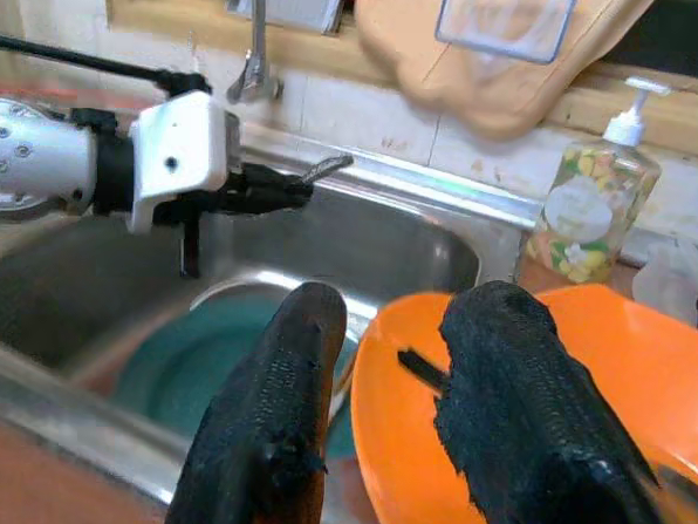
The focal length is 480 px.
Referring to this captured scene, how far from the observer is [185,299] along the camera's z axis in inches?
22.54

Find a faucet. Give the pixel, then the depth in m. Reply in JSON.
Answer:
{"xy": [254, 46], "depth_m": 0.611}

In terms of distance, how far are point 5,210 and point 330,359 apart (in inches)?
10.17

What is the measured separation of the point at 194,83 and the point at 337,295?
0.232 m

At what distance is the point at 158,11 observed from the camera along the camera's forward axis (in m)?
0.696

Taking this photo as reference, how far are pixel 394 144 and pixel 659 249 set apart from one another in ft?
1.097

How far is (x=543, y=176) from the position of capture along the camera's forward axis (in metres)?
0.560

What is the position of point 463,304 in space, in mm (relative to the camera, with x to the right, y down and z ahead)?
(22, 8, 92)

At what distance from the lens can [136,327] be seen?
51.6 cm

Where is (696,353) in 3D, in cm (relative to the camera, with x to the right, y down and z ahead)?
(19.5, 5.1, 25.9)

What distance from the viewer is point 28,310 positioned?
1.344 ft

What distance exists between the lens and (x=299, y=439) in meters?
0.061

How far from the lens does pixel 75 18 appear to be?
2.475 feet

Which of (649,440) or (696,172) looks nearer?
(649,440)

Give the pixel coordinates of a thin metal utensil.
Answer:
(328,164)

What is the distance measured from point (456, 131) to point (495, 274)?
9.16 inches

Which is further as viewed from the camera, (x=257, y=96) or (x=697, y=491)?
(x=257, y=96)

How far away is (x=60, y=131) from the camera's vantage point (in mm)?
257

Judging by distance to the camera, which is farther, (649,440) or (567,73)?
(567,73)
